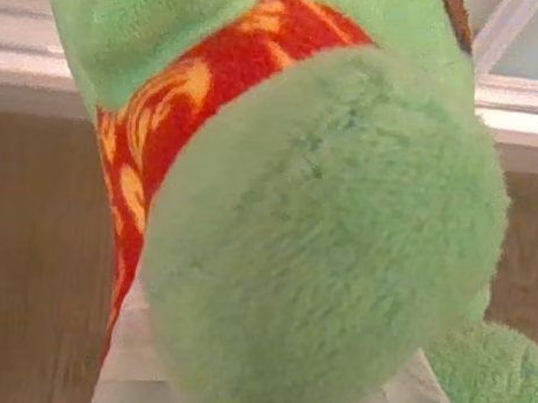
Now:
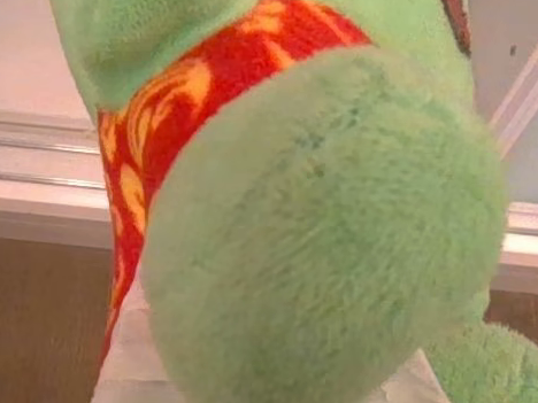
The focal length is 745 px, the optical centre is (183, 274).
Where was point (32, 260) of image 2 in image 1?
[29, 133]
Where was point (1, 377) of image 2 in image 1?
[1, 252]
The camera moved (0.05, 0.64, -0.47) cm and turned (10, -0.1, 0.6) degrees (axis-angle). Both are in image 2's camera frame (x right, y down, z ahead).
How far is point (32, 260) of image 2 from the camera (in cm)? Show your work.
In image 1: (29, 133)
Lens distortion: small
With the camera's turn undone = (29, 133) rotated by (-10, 0.1, -0.6) degrees = (32, 266)
Disparity in y = 266 - 260 = 6 px, too small to triangulate
Depth by eye: about 79.2 cm
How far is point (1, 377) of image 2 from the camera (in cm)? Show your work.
In image 1: (1, 252)
Lens distortion: small
With the camera's turn undone = (1, 252) rotated by (-10, 0.1, -0.6) degrees = (1, 385)
Disparity in y = 385 - 377 = 8 px, too small to triangulate
Depth by eye: about 73.6 cm
